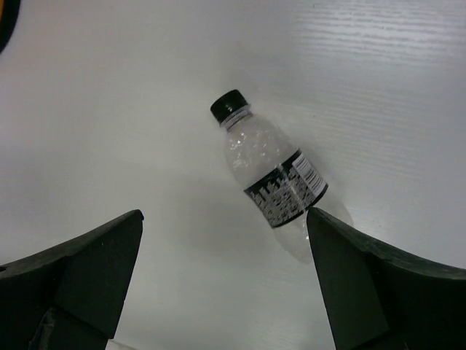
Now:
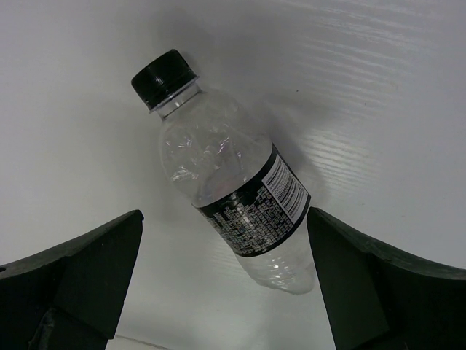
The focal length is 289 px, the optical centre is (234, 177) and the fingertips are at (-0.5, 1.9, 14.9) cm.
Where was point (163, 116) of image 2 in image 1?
[227, 127]
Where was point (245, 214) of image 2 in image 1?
[281, 186]
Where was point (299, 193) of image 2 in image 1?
[319, 179]
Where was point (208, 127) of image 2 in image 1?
[254, 136]
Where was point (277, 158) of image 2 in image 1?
[302, 154]
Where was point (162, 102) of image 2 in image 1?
[226, 119]
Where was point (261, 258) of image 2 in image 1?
[292, 224]
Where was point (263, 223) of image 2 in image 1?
[294, 194]
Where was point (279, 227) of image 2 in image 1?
[305, 197]
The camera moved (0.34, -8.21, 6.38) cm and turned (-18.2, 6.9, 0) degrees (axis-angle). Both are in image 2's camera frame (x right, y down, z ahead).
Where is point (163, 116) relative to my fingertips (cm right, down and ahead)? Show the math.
Same point in image 1: (227, 127)
Lens distortion: small
With the camera's turn undone = (227, 127) rotated by (18.2, -6.9, 0) degrees = (189, 22)
Shift in y = 22 - 116 = -94 px
Pixels from centre = 22 - 177 = -155 px
Depth = (focal length * move down - pixels from centre * move ahead) / shift = (289 * (-8.21) - (-155) * 6.38) / (-94) = (-2372.69 - (-988.9)) / (-94) = -1383.79 / (-94) = 14.7 cm
Right of the camera = (x - centre x) * depth / focal length = (163 - 234) * 14.7 / 289 = -3.6 cm
Down from the camera = (y - centre y) * depth / focal length = (116 - 177) * 14.7 / 289 = -3.1 cm
Offset = (right, down, depth) - fingertips = (-3.6, -3.1, 14.7) - (-0.5, 1.9, 14.9) = (-3.1, -5.0, -0.2) cm
Between the fingers? no
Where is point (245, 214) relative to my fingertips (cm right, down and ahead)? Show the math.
Same point in image 1: (281, 186)
Lens distortion: small
With the camera's turn undone = (281, 186) rotated by (18.2, -6.9, 0) degrees = (247, 92)
Shift in y = 92 - 214 = -122 px
Pixels from centre = 92 - 177 = -85 px
Depth = (focal length * move down - pixels from centre * move ahead) / shift = (289 * (-8.21) - (-85) * 6.38) / (-122) = (-2372.69 - (-542.3)) / (-122) = -1830.39 / (-122) = 15.0 cm
Right of the camera = (x - centre x) * depth / focal length = (245 - 234) * 15.0 / 289 = 0.6 cm
Down from the camera = (y - centre y) * depth / focal length = (214 - 177) * 15.0 / 289 = 1.9 cm
Offset = (right, down, depth) - fingertips = (0.6, 1.9, 15.0) - (-0.5, 1.9, 14.9) = (1.1, 0.0, 0.1) cm
Between the fingers? yes
